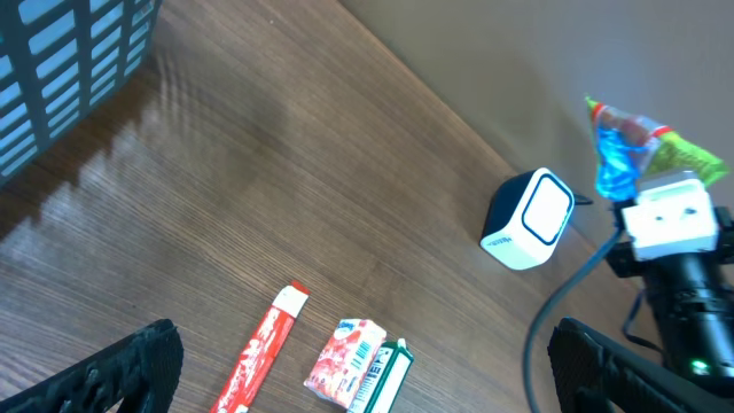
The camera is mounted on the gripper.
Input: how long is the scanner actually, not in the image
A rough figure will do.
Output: It's about 14 centimetres long.
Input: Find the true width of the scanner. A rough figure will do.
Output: 10 centimetres
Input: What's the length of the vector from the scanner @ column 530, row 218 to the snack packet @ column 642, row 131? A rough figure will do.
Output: Approximately 17 centimetres.
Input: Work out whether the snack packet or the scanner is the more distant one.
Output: The scanner is the farther one.
